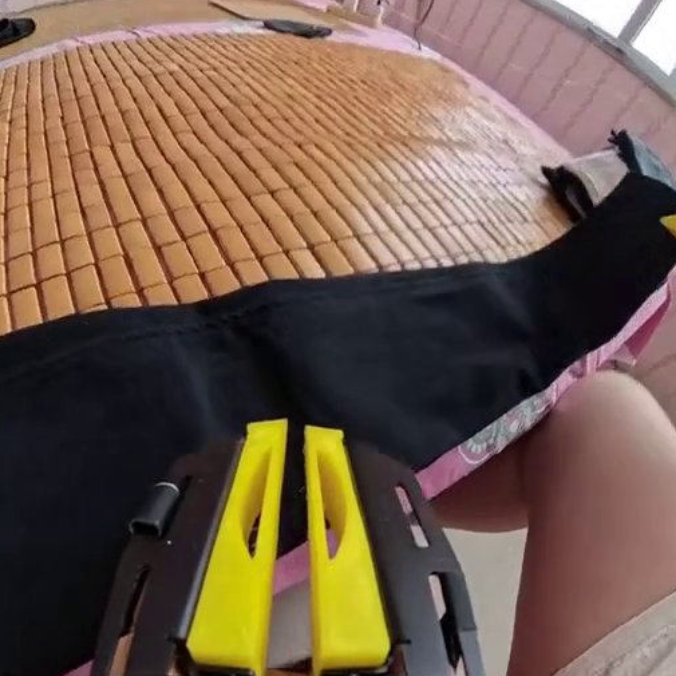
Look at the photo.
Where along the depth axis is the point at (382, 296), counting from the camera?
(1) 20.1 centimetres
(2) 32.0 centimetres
(2)
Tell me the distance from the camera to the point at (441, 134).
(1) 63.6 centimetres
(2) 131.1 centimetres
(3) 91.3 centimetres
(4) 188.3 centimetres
(1)
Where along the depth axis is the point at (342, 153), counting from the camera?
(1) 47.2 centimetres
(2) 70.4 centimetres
(1)
